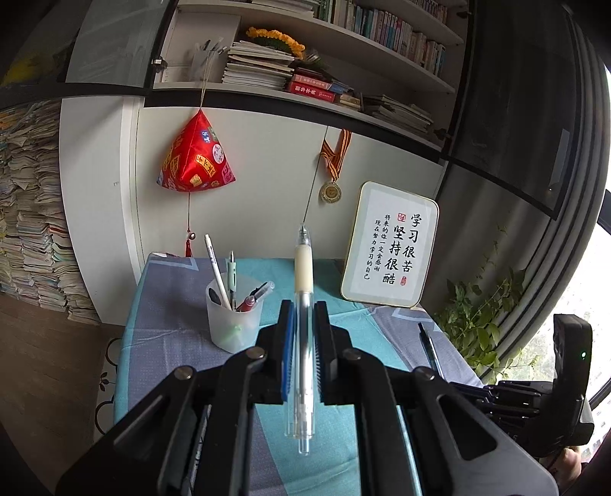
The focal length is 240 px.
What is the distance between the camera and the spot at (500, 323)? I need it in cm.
Estimated at 59.6 centimetres.
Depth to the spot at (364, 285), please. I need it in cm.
It's about 45.6 centimetres away.
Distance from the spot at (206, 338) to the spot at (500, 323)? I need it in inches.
~35.6 inches
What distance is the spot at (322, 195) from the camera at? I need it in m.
Close to 0.703 metres.
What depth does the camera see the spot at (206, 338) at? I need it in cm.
Around 30.5 centimetres.
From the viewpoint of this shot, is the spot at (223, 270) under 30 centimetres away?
no
